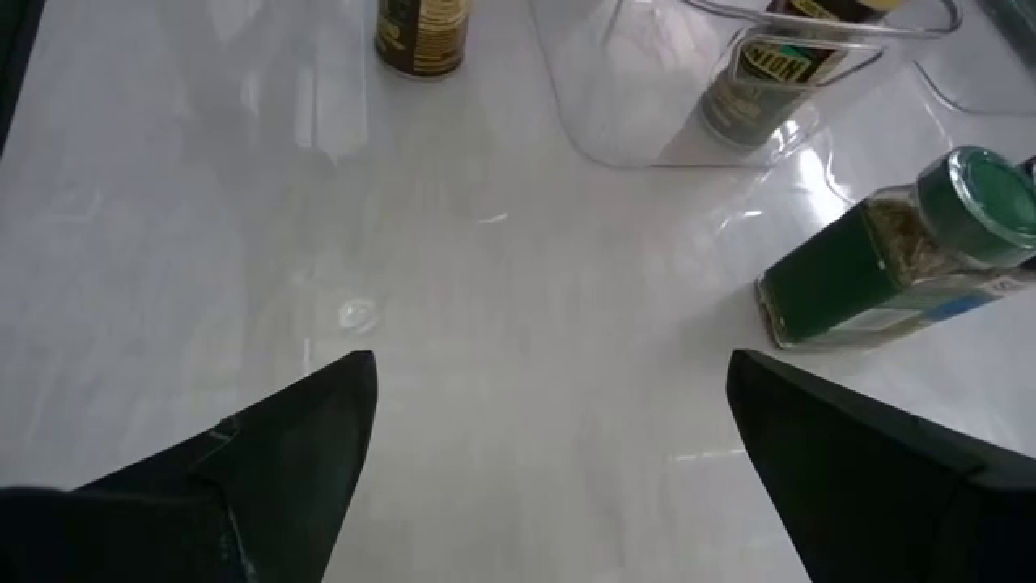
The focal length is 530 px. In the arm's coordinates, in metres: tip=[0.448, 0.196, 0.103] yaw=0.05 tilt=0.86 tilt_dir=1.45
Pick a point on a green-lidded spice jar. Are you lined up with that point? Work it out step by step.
Green-lidded spice jar: pixel (918, 258)
Spot straight below the gripper: (486, 469)
Offset right in the image ≈ 0.147 m
Offset up in the image ≈ 0.066 m
Image right, in the arm's axes = (cos(yaw), sin(yaw)) = (cos(0.05), sin(0.05)) = (0.999, 0.050)
Image up, in the arm's axes = (-sin(yaw), cos(yaw)) = (-0.050, 0.999)
Move = offset right × image right + offset up × image up = 0.147 × (0.999, 0.050) + 0.066 × (-0.050, 0.999) = (0.144, 0.073) m
Target = tip + move = (0.448, 0.196) + (0.144, 0.073) = (0.592, 0.269) m
Length of the move = √(0.144² + 0.073²) = 0.161 m
Lined up (within 0.02 m)? 0.161 ≥ 0.02, so no
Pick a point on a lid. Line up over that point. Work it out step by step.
Lid: pixel (976, 193)
Spot straight below the gripper: (486, 469)
Offset right in the image ≈ 0.153 m
Offset up in the image ≈ 0.078 m
Image right, in the arm's axes = (cos(yaw), sin(yaw)) = (cos(0.05), sin(0.05)) = (0.999, 0.050)
Image up, in the arm's axes = (-sin(yaw), cos(yaw)) = (-0.050, 0.999)
Move = offset right × image right + offset up × image up = 0.153 × (0.999, 0.050) + 0.078 × (-0.050, 0.999) = (0.149, 0.086) m
Target = tip + move = (0.448, 0.196) + (0.149, 0.086) = (0.597, 0.282) m
Length of the move = √(0.149² + 0.086²) = 0.172 m
Lined up already (within 0.02 m)? 0.172 ≥ 0.02, so no
